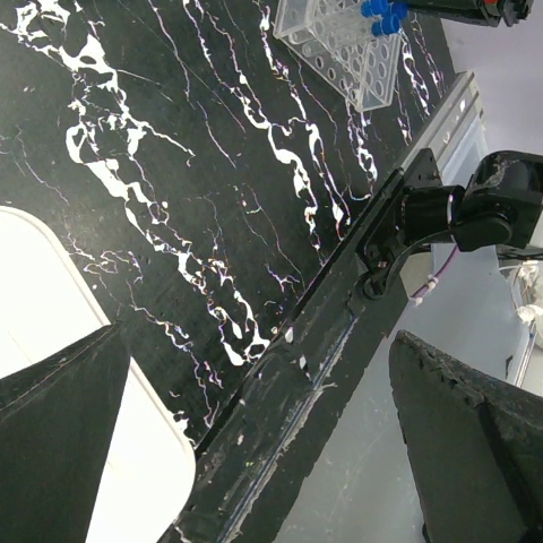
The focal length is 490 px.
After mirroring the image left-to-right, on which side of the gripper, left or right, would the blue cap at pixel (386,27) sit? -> left
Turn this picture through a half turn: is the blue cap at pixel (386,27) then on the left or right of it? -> left
